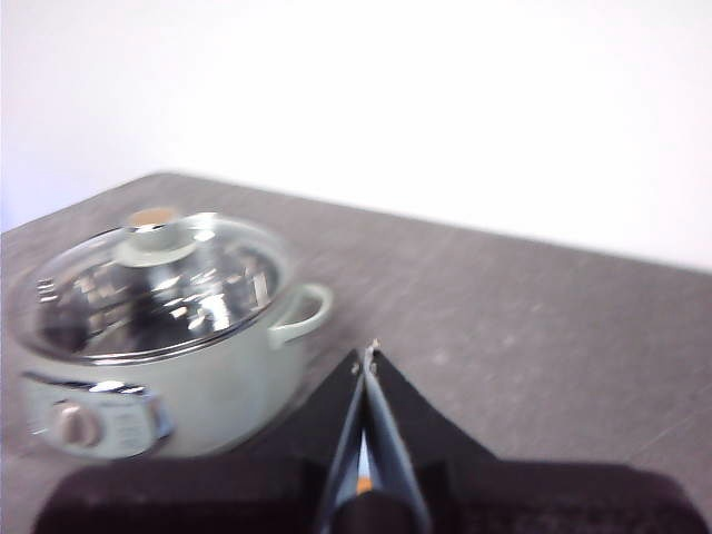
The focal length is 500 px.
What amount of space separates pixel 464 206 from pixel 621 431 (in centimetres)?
46.4

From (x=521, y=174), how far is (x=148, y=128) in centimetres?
78.6

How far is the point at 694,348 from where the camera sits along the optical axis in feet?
1.85

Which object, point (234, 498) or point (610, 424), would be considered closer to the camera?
point (234, 498)

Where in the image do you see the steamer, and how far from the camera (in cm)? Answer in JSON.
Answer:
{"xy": [157, 335], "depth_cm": 52.6}

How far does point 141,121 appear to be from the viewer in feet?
3.56

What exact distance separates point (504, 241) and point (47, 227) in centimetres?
76.1

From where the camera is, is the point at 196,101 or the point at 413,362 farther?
the point at 196,101

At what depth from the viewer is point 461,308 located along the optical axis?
638mm

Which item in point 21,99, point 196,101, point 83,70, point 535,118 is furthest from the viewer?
point 21,99

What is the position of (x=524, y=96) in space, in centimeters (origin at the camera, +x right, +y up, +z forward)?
(22.9, 24.4, 72.4)

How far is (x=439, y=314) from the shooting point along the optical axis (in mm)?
629

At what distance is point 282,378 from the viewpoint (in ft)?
1.45

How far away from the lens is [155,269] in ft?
1.38

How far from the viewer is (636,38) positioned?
0.63 meters

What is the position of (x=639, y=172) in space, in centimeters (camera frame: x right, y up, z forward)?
(38.2, 12.9, 70.3)

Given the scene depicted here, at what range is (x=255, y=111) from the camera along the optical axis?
95.0 cm

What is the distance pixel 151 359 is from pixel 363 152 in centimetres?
61.0
